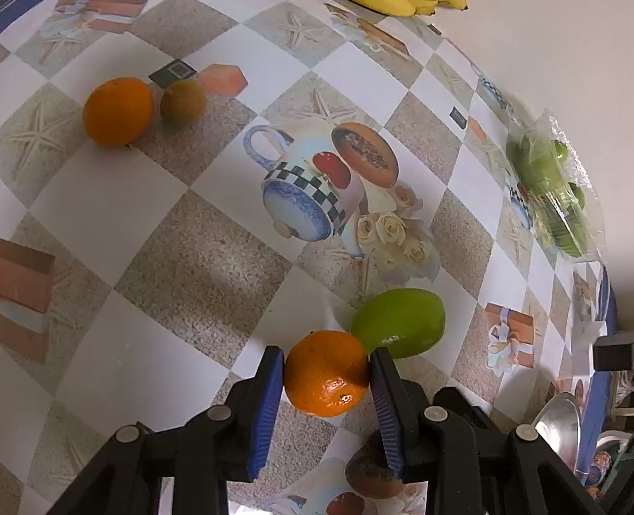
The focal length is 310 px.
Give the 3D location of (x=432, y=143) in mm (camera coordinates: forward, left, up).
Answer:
(228, -93, 93)

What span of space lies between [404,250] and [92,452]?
0.211 meters

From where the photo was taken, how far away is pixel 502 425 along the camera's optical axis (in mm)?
209

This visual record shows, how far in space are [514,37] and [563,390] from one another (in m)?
0.458

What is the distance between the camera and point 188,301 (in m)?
0.134

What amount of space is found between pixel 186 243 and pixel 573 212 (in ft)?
1.230

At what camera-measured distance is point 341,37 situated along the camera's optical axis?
216 mm

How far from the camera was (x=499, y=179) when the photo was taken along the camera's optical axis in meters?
0.265

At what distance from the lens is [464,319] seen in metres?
0.206

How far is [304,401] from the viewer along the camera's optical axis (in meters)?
0.113

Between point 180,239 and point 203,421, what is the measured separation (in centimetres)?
9.2

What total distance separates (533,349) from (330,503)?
0.791 feet

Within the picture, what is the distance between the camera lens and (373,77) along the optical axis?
0.716ft

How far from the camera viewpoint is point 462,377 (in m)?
0.195

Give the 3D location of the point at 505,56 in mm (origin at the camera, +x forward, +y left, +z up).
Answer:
(294, -249, 273)

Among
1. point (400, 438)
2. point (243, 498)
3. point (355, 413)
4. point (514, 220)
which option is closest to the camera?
point (400, 438)

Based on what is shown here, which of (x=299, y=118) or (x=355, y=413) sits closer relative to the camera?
(x=355, y=413)

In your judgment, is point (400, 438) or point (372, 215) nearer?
point (400, 438)

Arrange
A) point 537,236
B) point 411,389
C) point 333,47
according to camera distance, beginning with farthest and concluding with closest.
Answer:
1. point 537,236
2. point 333,47
3. point 411,389

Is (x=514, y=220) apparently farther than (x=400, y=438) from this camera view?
Yes

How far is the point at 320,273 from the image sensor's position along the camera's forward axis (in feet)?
0.543

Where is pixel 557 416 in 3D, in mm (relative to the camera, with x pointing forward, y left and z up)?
(234, -269, -173)

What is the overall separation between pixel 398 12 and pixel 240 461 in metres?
0.377
